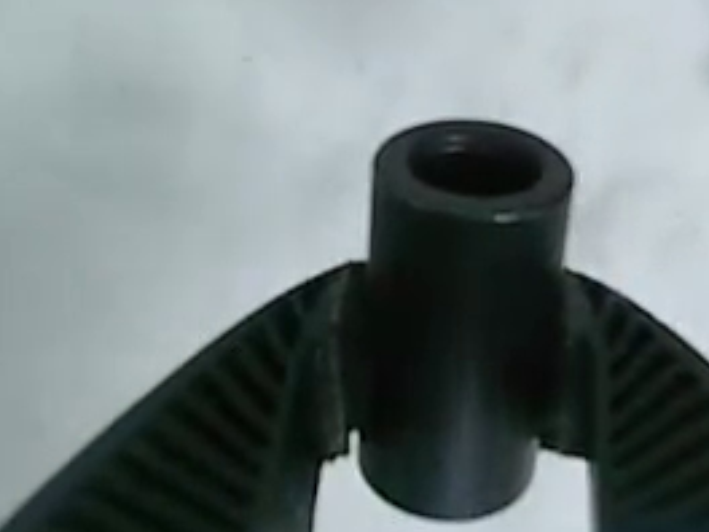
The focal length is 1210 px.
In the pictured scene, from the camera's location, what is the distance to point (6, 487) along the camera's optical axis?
20.2cm

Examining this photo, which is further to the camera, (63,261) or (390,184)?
(63,261)

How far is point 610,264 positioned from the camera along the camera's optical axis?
7.01 inches

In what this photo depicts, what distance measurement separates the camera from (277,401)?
11.4 cm

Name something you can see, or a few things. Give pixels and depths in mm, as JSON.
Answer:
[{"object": "black sleeve", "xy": [463, 237], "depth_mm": 115}]

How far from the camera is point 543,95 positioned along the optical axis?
0.170m

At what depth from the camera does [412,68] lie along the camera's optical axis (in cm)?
17.0

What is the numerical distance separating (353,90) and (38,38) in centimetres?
4.4

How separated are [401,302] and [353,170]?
59 millimetres

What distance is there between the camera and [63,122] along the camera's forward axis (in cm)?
17.8

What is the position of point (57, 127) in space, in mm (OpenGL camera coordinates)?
(-42, 20, -178)

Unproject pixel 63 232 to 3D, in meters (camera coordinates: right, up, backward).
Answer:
(-0.043, 0.005, -0.184)

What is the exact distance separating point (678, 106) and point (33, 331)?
10.2 centimetres

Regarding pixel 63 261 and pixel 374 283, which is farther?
pixel 63 261

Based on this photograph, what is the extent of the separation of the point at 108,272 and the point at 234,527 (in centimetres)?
9.3

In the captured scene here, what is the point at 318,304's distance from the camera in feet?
0.414

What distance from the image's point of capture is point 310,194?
179mm
